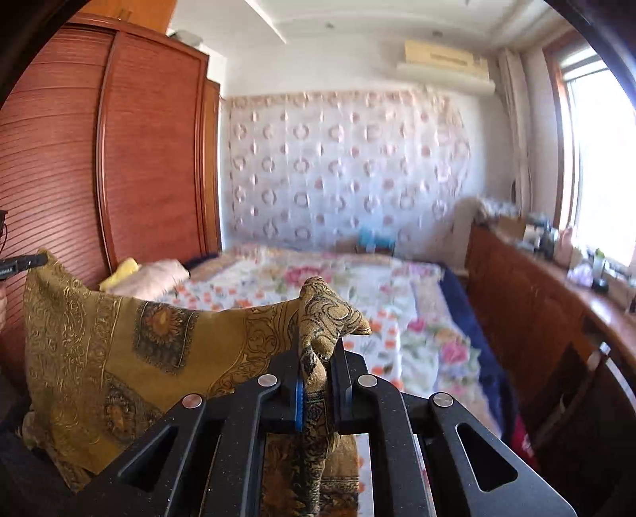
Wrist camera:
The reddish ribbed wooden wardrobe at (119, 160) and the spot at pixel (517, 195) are two hundred fifty-seven centimetres apart.
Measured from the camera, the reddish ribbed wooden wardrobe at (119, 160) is seventy-six centimetres away.
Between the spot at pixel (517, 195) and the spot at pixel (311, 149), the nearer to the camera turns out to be the spot at pixel (517, 195).
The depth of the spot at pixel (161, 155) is one hundred two centimetres.
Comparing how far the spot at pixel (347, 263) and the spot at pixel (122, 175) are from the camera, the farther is the spot at pixel (347, 263).
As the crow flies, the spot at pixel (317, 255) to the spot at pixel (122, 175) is one hundred twenty-two centimetres.
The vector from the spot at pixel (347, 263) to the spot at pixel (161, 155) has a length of one hundred twenty-two centimetres.
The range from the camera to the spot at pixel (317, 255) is one hundred fifty-six centimetres.
